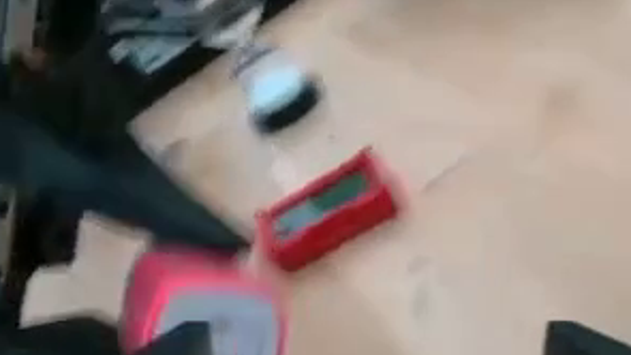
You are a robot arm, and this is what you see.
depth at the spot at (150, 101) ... 0.558 metres.
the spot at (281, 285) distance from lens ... 0.295 metres.
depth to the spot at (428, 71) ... 0.373 metres.
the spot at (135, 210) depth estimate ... 0.157 metres.
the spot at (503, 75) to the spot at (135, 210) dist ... 0.224 metres.
